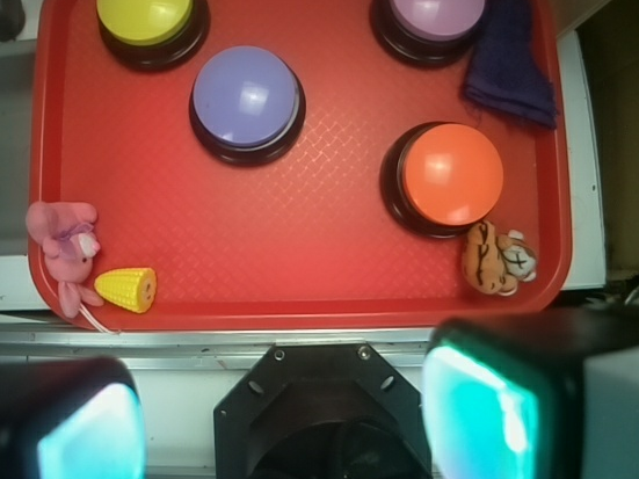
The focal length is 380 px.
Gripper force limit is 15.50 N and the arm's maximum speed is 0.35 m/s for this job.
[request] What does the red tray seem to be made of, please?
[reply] Plastic
[request] how far away is the purple button @ column 246, row 98 from the camera in this shot
[reply] Its depth is about 0.26 metres.
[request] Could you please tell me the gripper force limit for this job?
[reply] The gripper force limit is 15.50 N.
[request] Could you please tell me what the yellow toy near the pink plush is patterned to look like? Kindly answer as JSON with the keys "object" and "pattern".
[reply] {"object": "yellow toy", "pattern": "corn kernels"}
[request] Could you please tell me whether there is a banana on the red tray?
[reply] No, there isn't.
[request] Point column 483, row 219 is how far from the camera?
[reply] The depth is 0.29 metres.
